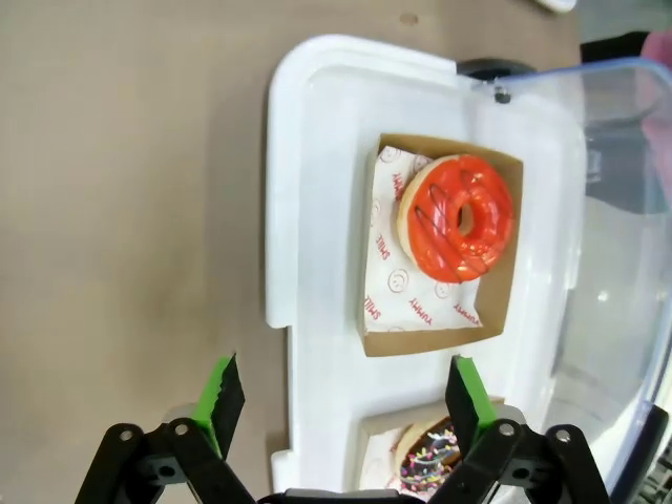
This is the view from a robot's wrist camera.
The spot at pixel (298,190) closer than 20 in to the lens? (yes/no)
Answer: Yes.
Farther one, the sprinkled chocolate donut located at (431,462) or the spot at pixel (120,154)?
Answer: The sprinkled chocolate donut located at (431,462).
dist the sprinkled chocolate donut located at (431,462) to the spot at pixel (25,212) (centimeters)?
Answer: 35.3 cm.
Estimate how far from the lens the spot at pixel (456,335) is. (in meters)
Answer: 0.282 m.
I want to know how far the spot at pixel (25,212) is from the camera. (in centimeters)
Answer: 17.5 cm.
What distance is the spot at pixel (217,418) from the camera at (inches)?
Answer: 4.2 in.
